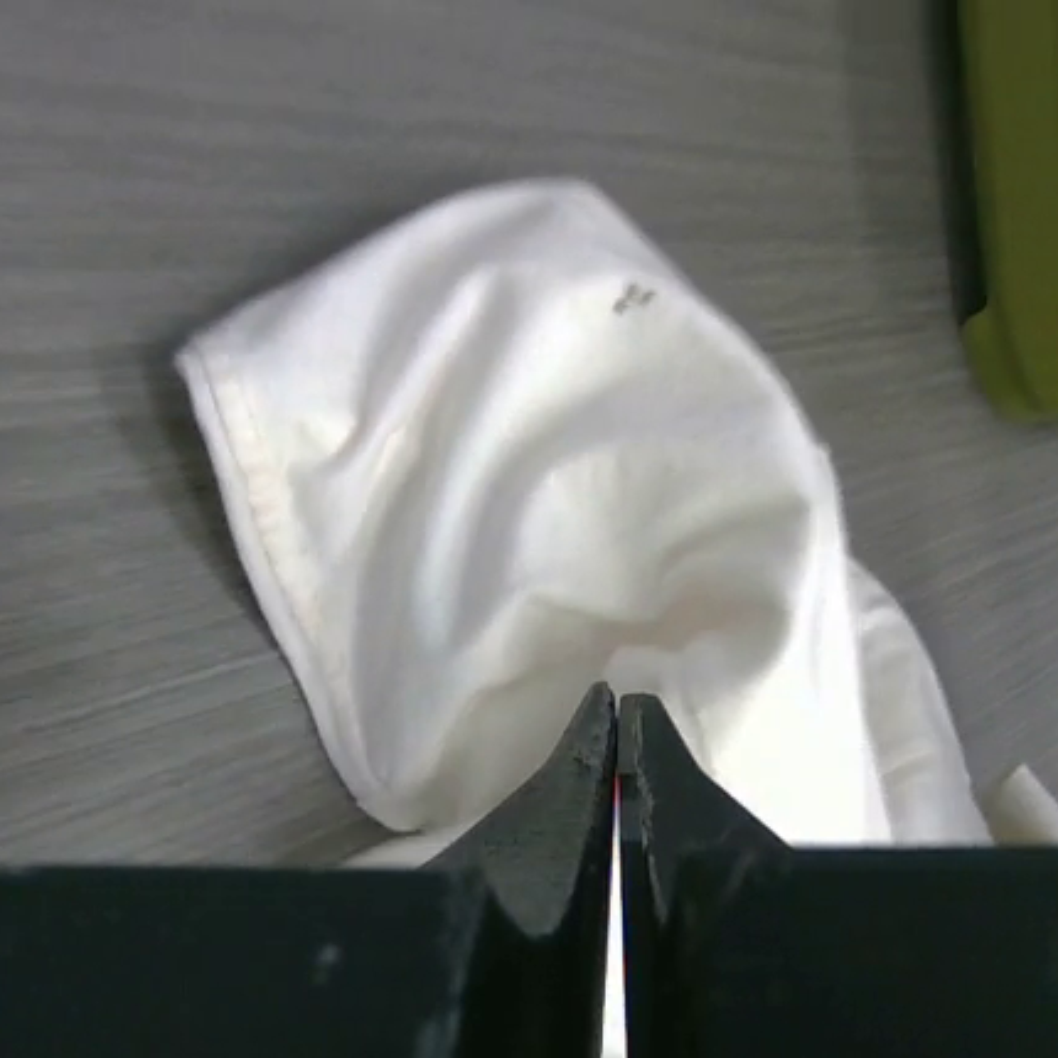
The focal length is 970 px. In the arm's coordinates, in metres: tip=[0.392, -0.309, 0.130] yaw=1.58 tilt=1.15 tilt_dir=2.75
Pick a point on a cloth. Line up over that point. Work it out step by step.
Cloth: at (520, 478)
Going straight down, the gripper lands at: (319, 713)
Gap right in the picture ~ 0.023 m
Gap up in the picture ~ 0.052 m
Picture right, in the arm's axes = (cos(yaw), sin(yaw)) = (cos(1.58), sin(1.58)) = (-0.009, 1.000)
Picture up, in the arm's axes = (-sin(yaw), cos(yaw)) = (-1.000, -0.009)
Move = gap right * picture right + gap up * picture up = 0.023 * (-0.009, 1.000) + 0.052 * (-1.000, -0.009) = (-0.052, 0.023) m
Goal = tip + move = (0.392, -0.309) + (-0.052, 0.023) = (0.340, -0.286) m
Length of the move = sqrt((-0.052)**2 + 0.023**2) = 0.057 m
Lined up to begin with (within 0.02 m)? 0.057 >= 0.02, so no
